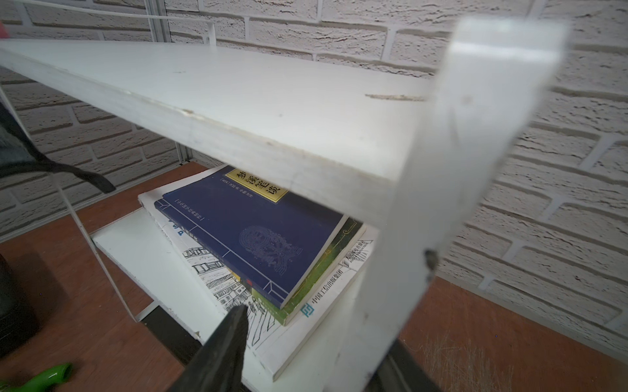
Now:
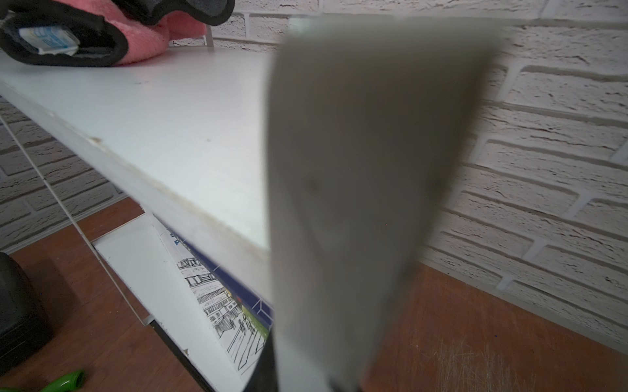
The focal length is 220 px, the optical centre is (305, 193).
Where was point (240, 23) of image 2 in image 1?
[240, 26]
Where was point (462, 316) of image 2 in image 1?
[447, 313]
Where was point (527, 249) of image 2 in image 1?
[506, 250]
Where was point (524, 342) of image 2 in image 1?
[503, 337]
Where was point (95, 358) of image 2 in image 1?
[83, 351]
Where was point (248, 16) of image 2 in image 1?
[248, 19]
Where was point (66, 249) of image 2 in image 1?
[53, 243]
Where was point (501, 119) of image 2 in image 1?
hidden
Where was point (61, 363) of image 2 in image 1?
[48, 356]
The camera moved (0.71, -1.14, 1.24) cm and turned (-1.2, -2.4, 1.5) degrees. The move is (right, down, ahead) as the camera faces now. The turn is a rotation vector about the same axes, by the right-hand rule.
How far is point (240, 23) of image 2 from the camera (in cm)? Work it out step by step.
Match in image 1: (240, 26)
Lens distortion: small, but non-square pixels can throw off triangulation
Depth by eye ≈ 49.7 cm
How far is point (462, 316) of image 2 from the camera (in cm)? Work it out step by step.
Match in image 1: (447, 313)
Lens distortion: small, but non-square pixels can throw off triangulation
Depth by eye ≈ 38.3 cm
